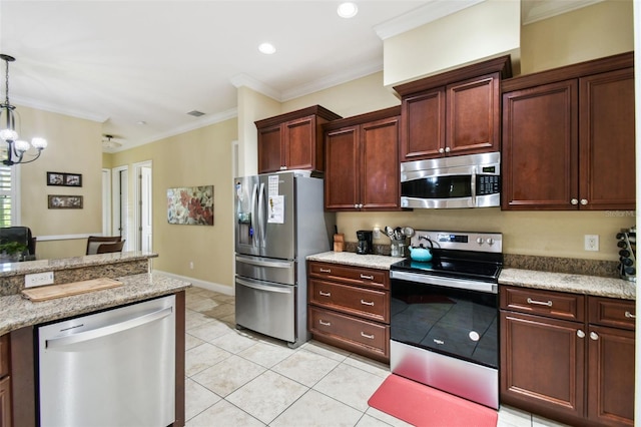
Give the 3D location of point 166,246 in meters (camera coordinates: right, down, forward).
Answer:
(-3.05, 0.65, 5.79)

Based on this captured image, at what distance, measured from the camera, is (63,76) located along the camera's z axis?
3.52 meters

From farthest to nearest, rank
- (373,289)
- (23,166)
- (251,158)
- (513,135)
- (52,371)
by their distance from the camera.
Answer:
(23,166), (251,158), (373,289), (513,135), (52,371)

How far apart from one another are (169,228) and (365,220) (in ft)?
13.9

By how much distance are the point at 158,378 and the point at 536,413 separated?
2420 mm

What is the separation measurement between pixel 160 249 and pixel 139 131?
2375 millimetres

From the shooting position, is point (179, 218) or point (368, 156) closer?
point (368, 156)

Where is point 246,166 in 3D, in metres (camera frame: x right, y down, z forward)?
(-0.89, -0.57, 3.54)

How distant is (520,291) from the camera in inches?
76.2

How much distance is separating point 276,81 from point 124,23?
1.61 meters

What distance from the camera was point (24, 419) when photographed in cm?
126

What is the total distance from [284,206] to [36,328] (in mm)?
1949

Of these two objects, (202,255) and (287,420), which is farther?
(202,255)

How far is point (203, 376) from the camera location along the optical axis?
243cm

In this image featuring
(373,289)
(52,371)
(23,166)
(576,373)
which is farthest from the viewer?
(23,166)

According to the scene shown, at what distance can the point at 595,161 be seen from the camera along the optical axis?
1907mm

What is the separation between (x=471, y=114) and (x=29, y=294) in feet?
10.0

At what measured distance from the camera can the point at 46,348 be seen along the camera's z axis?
1.30 metres

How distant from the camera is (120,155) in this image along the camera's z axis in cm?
691

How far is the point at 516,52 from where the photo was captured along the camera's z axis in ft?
6.94

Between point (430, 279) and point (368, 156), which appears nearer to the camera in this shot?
point (430, 279)

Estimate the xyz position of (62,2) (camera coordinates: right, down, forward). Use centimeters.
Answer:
(-201, -164, 227)

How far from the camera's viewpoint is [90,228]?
4922 millimetres
